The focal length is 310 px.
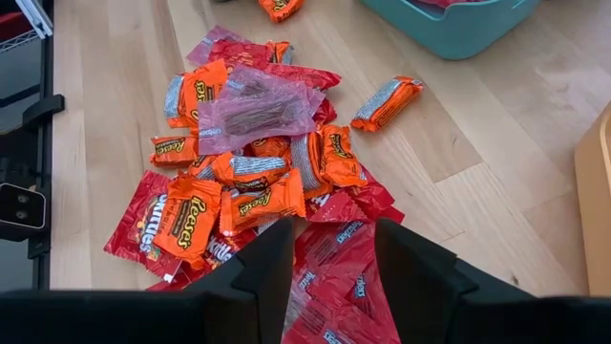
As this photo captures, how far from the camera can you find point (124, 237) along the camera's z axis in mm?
279

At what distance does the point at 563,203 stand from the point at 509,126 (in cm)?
7.7

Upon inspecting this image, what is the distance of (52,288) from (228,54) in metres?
0.30

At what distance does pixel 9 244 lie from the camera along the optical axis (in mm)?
325

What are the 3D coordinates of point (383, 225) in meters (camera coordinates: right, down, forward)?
(0.024, 0.016, 0.098)

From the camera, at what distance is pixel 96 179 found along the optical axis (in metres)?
0.34

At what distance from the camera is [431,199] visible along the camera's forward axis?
0.26 metres

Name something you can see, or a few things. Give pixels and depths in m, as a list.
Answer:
- pink-purple wrapper (255, 111): 0.301 m

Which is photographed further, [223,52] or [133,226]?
[223,52]

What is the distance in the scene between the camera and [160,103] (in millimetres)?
369

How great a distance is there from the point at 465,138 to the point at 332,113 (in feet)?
0.41

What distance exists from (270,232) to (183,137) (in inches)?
10.40

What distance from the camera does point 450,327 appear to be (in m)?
0.06

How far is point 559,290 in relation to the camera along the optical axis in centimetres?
22.0

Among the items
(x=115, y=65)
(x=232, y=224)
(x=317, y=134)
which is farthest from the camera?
(x=115, y=65)

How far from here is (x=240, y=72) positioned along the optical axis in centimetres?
33.9

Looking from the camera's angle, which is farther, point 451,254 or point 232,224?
point 232,224

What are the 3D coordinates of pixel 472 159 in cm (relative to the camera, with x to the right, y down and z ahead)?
(14.5, -1.4, 27.1)
